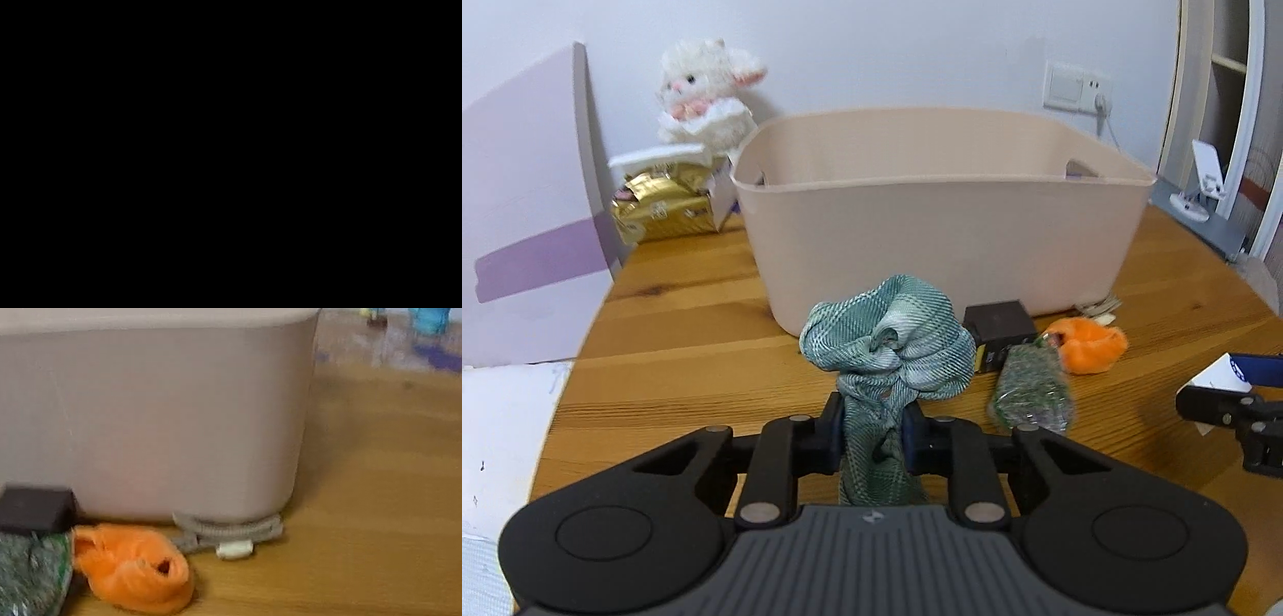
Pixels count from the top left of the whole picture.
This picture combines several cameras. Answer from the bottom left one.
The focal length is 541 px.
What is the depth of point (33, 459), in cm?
27.1
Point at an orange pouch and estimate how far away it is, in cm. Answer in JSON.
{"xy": [135, 573], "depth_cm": 23.3}
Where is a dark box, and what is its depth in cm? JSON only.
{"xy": [26, 509], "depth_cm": 26.4}
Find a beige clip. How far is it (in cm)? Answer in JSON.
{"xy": [229, 530], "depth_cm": 27.8}
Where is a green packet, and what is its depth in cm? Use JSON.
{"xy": [9, 598], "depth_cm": 22.7}
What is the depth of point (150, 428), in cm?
24.7
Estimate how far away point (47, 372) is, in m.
0.231
